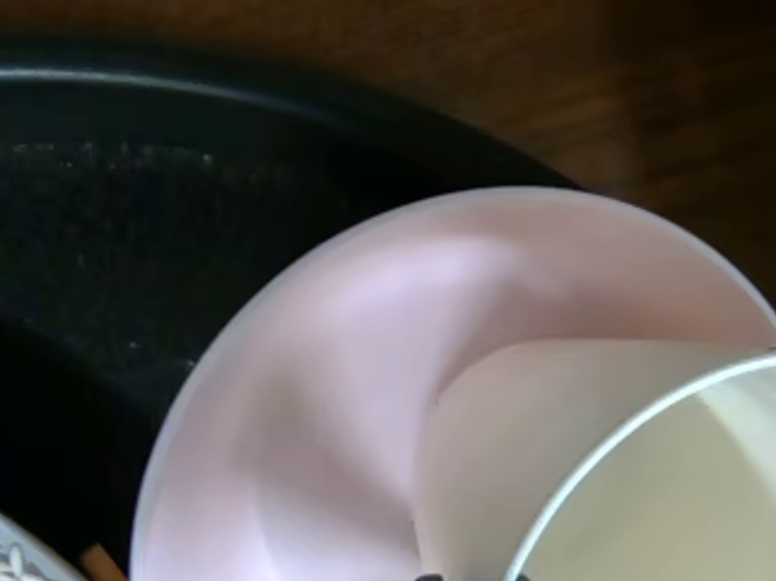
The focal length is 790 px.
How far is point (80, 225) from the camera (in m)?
0.149
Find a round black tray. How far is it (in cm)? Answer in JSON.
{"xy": [8, 213], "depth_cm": 14.6}
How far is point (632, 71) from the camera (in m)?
0.179
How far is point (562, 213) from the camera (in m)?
0.142
